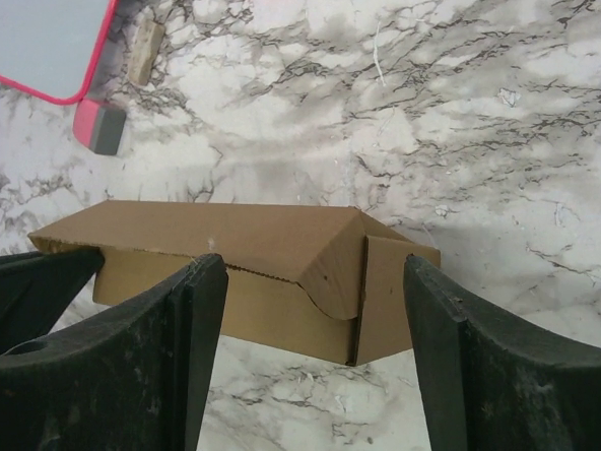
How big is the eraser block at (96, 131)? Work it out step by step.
True size ~ 4.4 cm
Endpoints: (92, 150), (103, 103)
Apparent size = sqrt((103 - 92)**2 + (150 - 103)**2) = 48 px
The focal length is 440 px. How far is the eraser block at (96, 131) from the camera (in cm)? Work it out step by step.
Depth = focal length * true size / apparent size = 440 * 4.4 / 48 = 40.3 cm
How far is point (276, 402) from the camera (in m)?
0.31
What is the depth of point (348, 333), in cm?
16.9
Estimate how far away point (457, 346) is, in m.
0.09
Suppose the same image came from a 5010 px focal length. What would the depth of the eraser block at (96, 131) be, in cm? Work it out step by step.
Depth = focal length * true size / apparent size = 5010 * 4.4 / 48 = 459.2 cm
